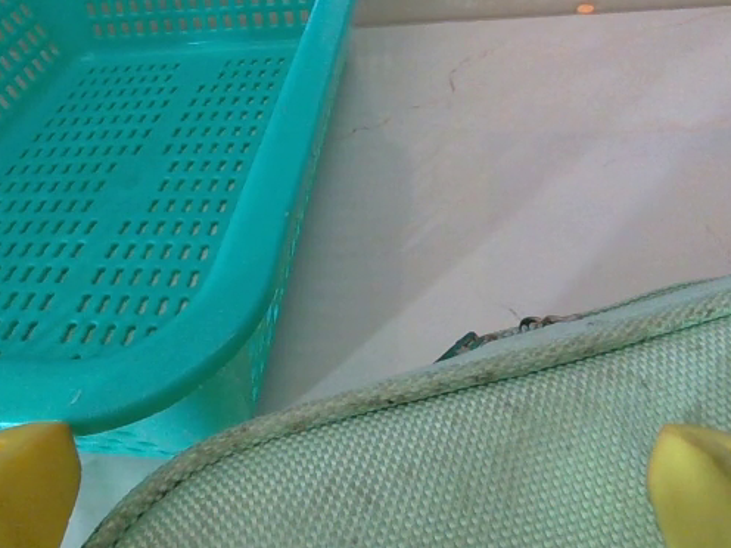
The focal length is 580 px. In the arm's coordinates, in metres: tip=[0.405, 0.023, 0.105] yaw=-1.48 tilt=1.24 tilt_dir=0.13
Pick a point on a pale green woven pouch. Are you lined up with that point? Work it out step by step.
Pale green woven pouch: at (476, 483)
Where the gripper would land if lowered vertically: (365, 462)
Error right in the picture ~ 0.018 m
Error up in the picture ~ -0.004 m
Picture right, in the arm's axes = (cos(yaw), sin(yaw)) = (cos(-1.48), sin(-1.48)) = (0.091, -0.996)
Picture up, in the arm's axes = (-sin(yaw), cos(yaw)) = (0.996, 0.091)
Move = error right * picture right + error up * picture up = 0.018 * (0.091, -0.996) + (-0.004) * (0.996, 0.091) = (-0.002, -0.018) m
Target = tip + move = (0.405, 0.023) + (-0.002, -0.018) = (0.403, 0.005) m
Distance to move = sqrt((-0.002)**2 + (-0.018)**2) = 0.018 m
Lined up (within 0.02 m)? 0.018 < 0.02, so yes
